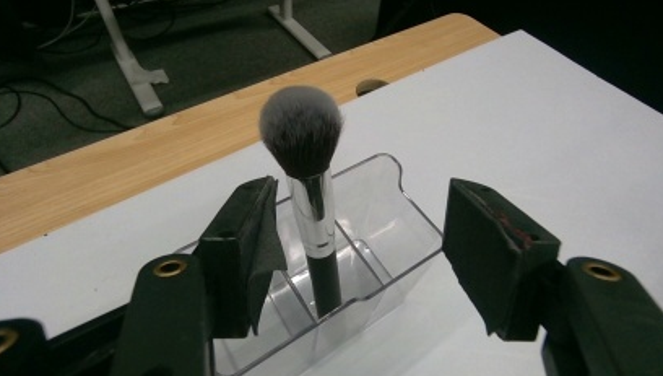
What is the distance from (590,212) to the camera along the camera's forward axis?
0.32 metres

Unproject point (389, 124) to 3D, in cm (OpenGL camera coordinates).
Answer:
(5.9, 6.5, -36.1)

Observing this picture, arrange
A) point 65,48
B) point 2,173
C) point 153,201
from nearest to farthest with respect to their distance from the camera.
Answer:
point 153,201 < point 2,173 < point 65,48

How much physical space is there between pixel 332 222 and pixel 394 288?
0.164 feet

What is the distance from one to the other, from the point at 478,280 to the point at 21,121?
1629 mm

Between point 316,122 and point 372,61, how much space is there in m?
0.35

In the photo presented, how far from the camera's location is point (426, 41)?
49.1cm

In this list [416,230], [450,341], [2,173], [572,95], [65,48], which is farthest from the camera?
[65,48]

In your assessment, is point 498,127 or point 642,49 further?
point 642,49

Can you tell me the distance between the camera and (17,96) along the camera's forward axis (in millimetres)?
1292

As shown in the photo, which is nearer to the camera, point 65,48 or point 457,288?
point 457,288

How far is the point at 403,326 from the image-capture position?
24.6 centimetres

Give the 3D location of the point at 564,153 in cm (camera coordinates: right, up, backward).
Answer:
(23.4, 3.4, -35.5)

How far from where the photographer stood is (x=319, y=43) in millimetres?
1575

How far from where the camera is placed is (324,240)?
0.18 meters

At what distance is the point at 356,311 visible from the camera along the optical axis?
0.555 ft

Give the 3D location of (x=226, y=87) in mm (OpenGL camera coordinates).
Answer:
(-417, 401, -1398)

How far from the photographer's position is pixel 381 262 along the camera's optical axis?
264 millimetres

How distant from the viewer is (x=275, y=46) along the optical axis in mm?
1589

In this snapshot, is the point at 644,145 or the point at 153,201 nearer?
the point at 153,201

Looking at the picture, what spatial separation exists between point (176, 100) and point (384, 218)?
131.9 centimetres

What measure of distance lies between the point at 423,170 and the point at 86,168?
0.31m

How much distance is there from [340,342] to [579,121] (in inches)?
13.93
